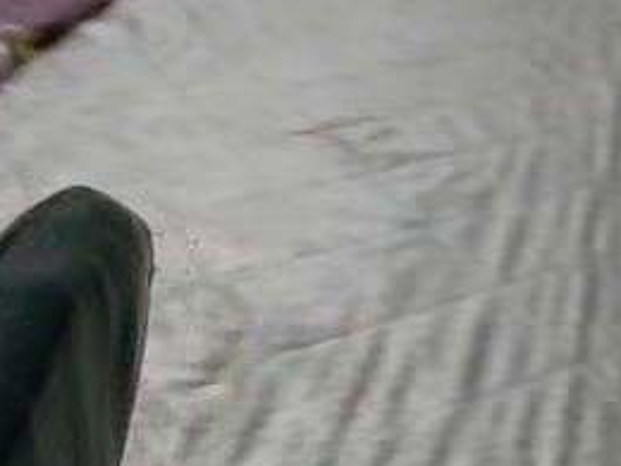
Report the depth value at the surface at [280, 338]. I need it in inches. About 27.6 inches
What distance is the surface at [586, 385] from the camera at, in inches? About 26.1 inches
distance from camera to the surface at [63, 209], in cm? About 9.1 centimetres
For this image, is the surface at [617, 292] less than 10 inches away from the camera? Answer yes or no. No
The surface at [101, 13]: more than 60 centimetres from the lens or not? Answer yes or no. Yes
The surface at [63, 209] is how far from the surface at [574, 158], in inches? About 33.8 inches
